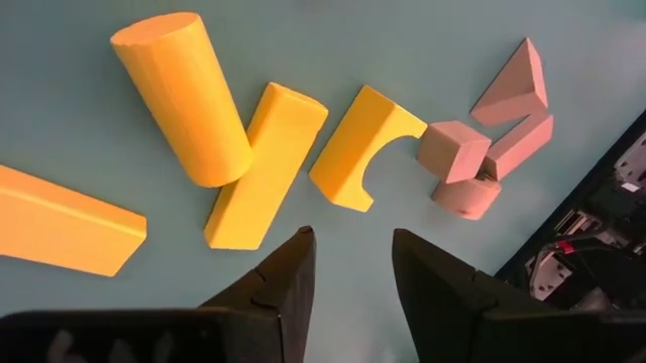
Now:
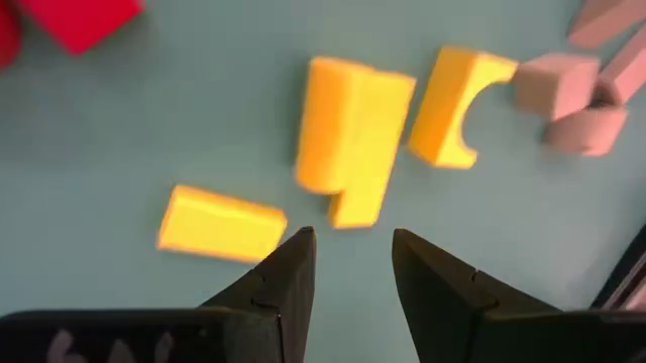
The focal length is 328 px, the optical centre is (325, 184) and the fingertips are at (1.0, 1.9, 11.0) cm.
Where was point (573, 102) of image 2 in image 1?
[466, 170]
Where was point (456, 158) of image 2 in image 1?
[355, 200]
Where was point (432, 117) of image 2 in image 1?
[339, 153]
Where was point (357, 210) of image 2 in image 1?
[242, 230]
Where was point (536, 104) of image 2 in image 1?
[436, 165]
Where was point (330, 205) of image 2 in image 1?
[210, 220]
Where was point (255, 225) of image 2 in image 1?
[106, 230]
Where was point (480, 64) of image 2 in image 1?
[397, 115]
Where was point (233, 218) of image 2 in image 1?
[75, 217]
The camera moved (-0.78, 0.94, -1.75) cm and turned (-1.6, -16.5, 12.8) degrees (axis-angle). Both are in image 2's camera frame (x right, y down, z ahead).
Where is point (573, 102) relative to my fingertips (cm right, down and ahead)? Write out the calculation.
Match in image 1: (466, 170)
Lens distortion: small, but the point shifts too little to triangulate reliably
Depth by eye ≈ 19.5 cm
Right of the camera ≈ 14.9 cm
Down from the camera ≈ -5.0 cm
From the fingertips = (right, down, depth) − fingertips = (14.9, -5.0, 19.5) − (1.0, 1.9, 11.0) = (13.9, -6.9, 8.5) cm
Between the fingers? no
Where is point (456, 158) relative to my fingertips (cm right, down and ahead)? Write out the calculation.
Match in image 1: (355, 200)
Lens distortion: small
Corrected for the turn = (355, 200) rotated by (1.6, 16.5, -12.8) degrees = (457, 173)
Parallax in y = 173 − 158 = 15 px
Pixels from centre = 173 − 184 = -11 px
Depth = (focal length × move down − pixels from centre × move ahead) ÷ parallax = (328 × 0.94 − (-11) × (-1.75)) ÷ 15 = (308.32 − 19.25) ÷ 15 = 289.07 ÷ 15 = 19.3 cm
Right of the camera = (x − centre x) × depth ÷ focal length = (456 − 325) × 19.3 ÷ 328 = 7.7 cm
Down from the camera = (y − centre y) × depth ÷ focal length = (158 − 184) × 19.3 ÷ 328 = -1.5 cm
From the fingertips = (right, down, depth) − fingertips = (7.7, -1.5, 19.3) − (1.0, 1.9, 11.0) = (6.7, -3.4, 8.3) cm
Between the fingers? no
